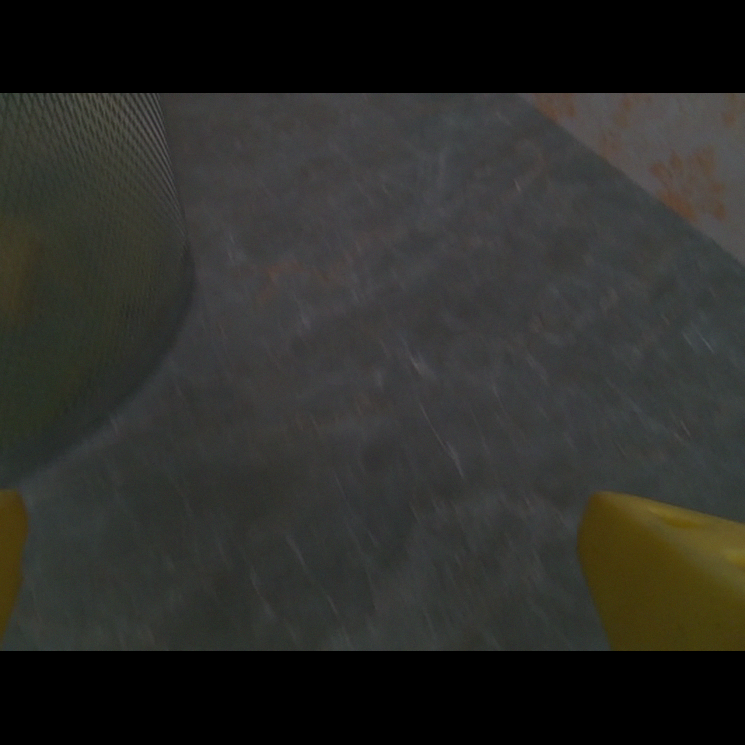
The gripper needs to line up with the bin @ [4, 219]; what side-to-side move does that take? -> Left by 7 cm.
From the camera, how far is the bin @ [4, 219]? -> 13 cm.
